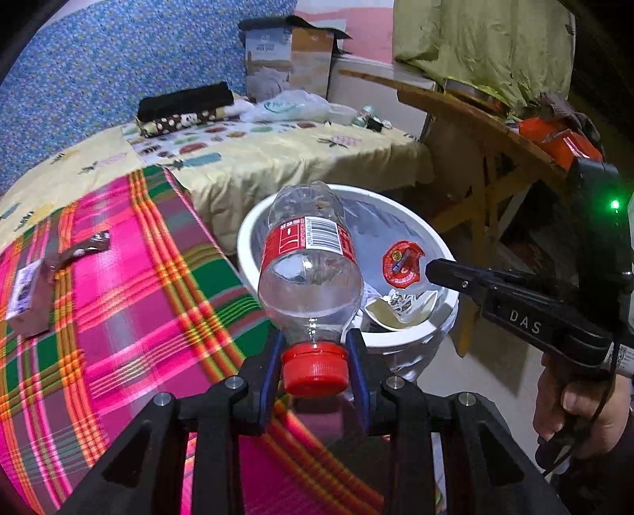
If y grows downward from the top of the photo, does the red cap near x=316, y=369 have a bigger y than the bottle near x=311, y=281? Format: JSON
Answer:
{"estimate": "yes"}
Ranked by vertical place in the image, with rank 1 nearest the top edge, which of the bottle near x=311, y=281 or the red cap near x=316, y=369 has the higher-numbered rank? Format: JSON
Answer:
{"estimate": "the red cap"}
